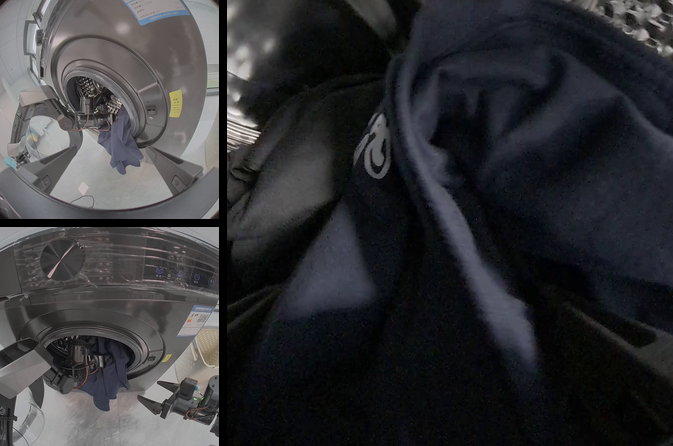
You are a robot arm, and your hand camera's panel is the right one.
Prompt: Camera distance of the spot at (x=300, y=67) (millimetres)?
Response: About 169 millimeters

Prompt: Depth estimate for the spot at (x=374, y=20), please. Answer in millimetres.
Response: About 147 millimeters

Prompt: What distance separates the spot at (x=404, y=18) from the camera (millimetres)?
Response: About 154 millimeters

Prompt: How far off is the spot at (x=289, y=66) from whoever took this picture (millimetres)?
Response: About 164 millimeters

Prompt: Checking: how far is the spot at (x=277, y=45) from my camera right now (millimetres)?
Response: About 143 millimeters

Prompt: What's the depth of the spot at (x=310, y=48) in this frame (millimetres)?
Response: About 156 millimeters

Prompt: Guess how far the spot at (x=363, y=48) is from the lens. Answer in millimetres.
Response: About 168 millimeters

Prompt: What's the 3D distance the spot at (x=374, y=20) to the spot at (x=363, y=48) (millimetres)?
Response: About 27 millimeters

